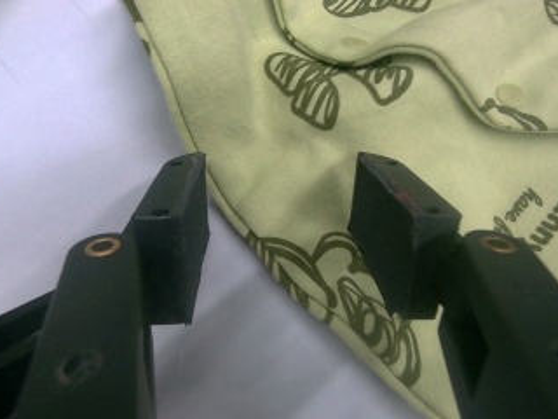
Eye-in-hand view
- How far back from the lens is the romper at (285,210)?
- 101 millimetres
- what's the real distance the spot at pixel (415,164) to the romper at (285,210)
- 42 millimetres
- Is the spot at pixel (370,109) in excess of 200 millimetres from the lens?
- no
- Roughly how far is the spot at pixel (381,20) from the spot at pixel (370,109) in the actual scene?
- 43 millimetres
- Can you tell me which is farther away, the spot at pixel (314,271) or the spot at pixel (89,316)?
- the spot at pixel (314,271)
